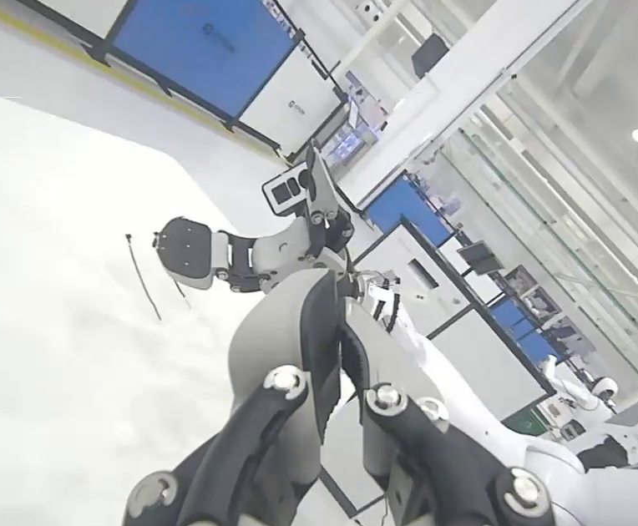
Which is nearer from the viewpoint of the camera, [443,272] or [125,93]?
[443,272]

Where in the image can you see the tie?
(143, 275)

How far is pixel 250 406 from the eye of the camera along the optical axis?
0.267 feet

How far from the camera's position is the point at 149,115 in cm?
180.9

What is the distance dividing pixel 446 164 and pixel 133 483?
4363mm

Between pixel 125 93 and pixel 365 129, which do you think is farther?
pixel 365 129

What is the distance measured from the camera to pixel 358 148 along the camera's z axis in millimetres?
3223

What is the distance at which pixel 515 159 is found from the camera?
4.093 m

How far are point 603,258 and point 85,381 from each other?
4.892 metres

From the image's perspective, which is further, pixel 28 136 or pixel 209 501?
pixel 28 136

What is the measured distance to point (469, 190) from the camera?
4163mm

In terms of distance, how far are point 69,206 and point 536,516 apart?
0.492 meters

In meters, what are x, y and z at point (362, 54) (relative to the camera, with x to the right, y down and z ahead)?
(0.485, -2.181, 4.007)

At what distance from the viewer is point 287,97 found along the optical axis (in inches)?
102.24

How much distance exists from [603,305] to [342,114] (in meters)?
3.490

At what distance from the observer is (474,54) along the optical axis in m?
2.733

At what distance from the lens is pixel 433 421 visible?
0.077 metres

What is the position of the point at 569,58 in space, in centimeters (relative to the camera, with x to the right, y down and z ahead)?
(226.9, -182.7, 334.2)
